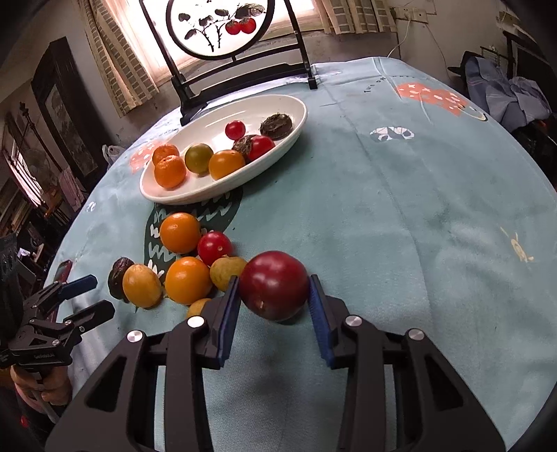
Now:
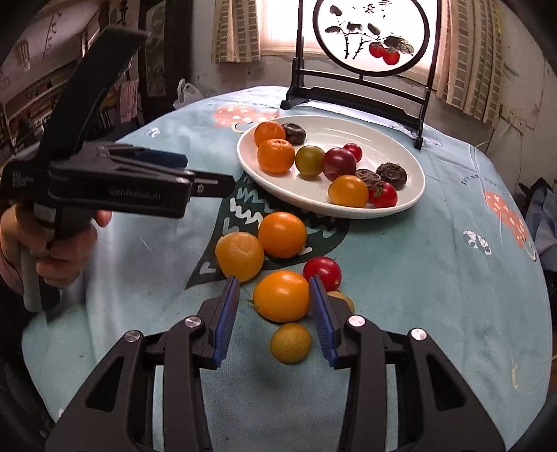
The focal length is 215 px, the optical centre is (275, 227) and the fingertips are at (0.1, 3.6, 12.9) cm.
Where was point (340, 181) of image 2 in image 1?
[213, 161]
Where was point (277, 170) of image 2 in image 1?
[176, 182]
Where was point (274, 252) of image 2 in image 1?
[178, 249]
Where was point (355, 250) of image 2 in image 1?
[250, 210]
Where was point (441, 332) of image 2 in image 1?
[376, 245]
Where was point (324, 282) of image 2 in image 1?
[210, 254]
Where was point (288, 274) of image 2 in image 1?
[184, 261]
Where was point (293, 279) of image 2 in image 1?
[188, 263]
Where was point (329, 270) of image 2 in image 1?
[214, 241]
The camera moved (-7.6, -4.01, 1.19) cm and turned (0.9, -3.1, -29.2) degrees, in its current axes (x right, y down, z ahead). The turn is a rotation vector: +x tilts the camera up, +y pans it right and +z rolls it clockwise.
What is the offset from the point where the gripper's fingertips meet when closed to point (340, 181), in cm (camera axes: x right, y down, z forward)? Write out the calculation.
Match in image 1: (213, 161)
Lens distortion: too large to triangulate
Estimated depth ≈ 19.7 cm
Right of the camera ≈ 6.3 cm
Down from the camera ≈ -4.4 cm
Offset = (right, down, depth) - fingertips = (6.3, -4.4, 19.7) - (0.1, 3.6, 12.9) = (6.2, -8.0, 6.8) cm
Is that point where the fingertips would close? no
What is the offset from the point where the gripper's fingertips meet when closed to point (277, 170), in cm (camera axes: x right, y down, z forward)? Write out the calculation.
Match in image 1: (176, 182)
Lens distortion: too large to triangulate
Estimated depth ≈ 24.6 cm
Right of the camera ≈ 0.2 cm
Down from the camera ≈ -6.7 cm
Offset = (right, down, depth) - fingertips = (0.2, -6.7, 24.6) - (0.1, 3.6, 12.9) = (0.1, -10.3, 11.7) cm
Is that point where the fingertips would close? no
